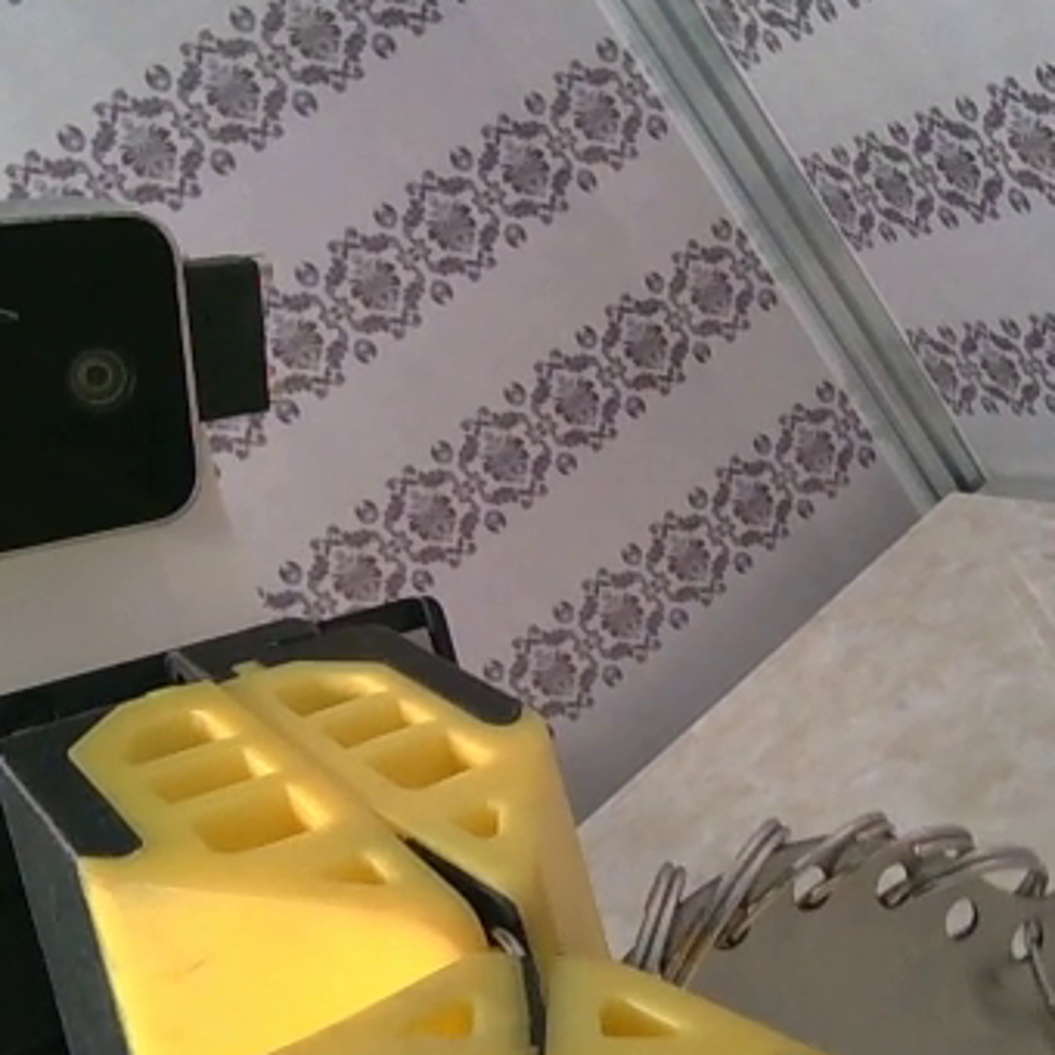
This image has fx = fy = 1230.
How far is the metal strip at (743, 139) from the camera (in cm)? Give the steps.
Physical span ≈ 4.8 cm
Opposite edges: (705, 164), (771, 122)
Span in the image = √((771 − 705)² + (164 − 122)²) = 78 px
Distance from the camera = focal length × physical span / span in the image = 1230 × 4.8 / 78 = 75.7 cm
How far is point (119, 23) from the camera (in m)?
0.681
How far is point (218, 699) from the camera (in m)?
0.142
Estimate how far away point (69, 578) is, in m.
0.168
